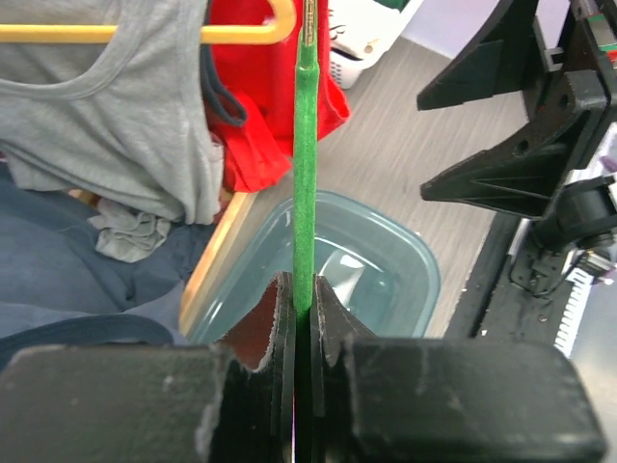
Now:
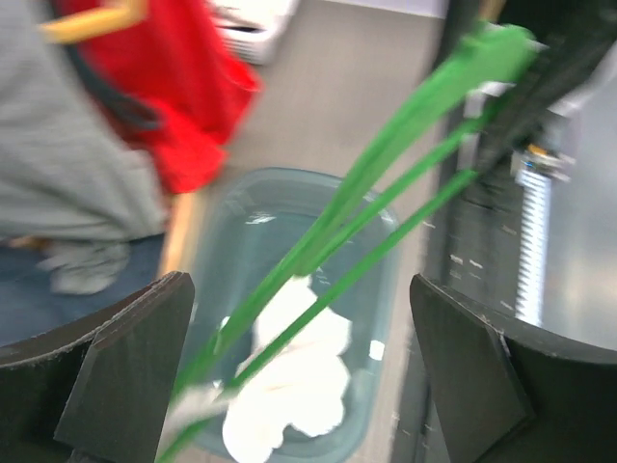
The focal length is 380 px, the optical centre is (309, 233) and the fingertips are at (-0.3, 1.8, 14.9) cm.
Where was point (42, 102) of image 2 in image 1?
[162, 86]
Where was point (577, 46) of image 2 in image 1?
out of view
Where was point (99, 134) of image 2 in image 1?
[203, 127]
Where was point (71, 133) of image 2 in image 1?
[178, 120]
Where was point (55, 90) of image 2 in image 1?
[179, 79]
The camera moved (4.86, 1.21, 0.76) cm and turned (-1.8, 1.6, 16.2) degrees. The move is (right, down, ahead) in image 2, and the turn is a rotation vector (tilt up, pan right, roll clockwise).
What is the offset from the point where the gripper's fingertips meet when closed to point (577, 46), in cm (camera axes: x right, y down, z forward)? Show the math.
Same point in image 1: out of view, so can't triangulate
Depth ≈ 15.3 cm
Right of the camera ≈ 11.0 cm
Down from the camera ≈ -7.6 cm
From the fingertips = (right, down, depth) - fingertips = (11.0, -7.6, 15.3) - (-0.3, 1.8, 14.9) = (11.3, -9.4, 0.4) cm
Between the fingers? no
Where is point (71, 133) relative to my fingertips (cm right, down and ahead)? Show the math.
Same point in image 1: (178, 120)
Lens distortion: small
Without the rotation = (178, 120) rotated by (1.8, -1.6, -16.2) degrees = (136, 149)
Parallax in x = 136 - 71 = 65 px
Pixels from centre = 136 - 309 = -173 px
Depth = (focal length · move right - pixels from centre · move ahead) / parallax = (380 · 4.86 - (-173) · 0.76) / 65 = (1846.8 - (-131.48)) / 65 = 1978.28 / 65 = 30.4 cm
Right of the camera ≈ -19.2 cm
Down from the camera ≈ -8.1 cm
From the fingertips = (right, down, depth) - fingertips = (-19.2, -8.1, 30.4) - (-0.3, 1.8, 14.9) = (-18.9, -9.9, 15.5) cm
Between the fingers? no
